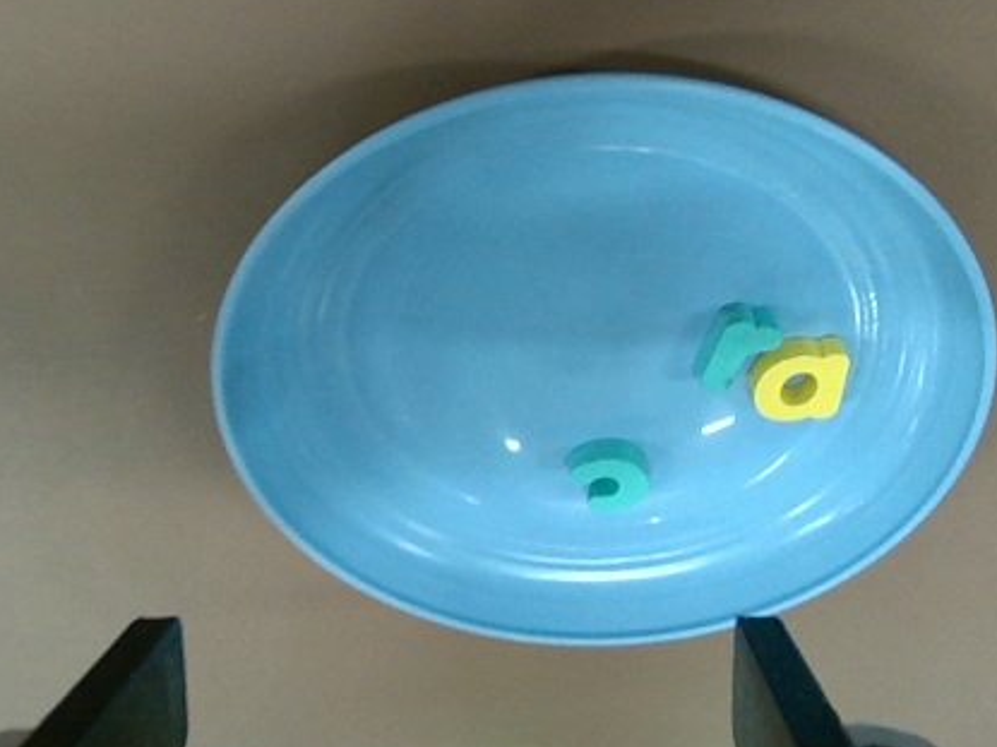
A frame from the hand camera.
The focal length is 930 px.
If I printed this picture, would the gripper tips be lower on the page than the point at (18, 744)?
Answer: No.
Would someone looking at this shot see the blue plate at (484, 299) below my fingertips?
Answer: No.
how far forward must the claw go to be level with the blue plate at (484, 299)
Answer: About 8.2 centimeters along the axis.
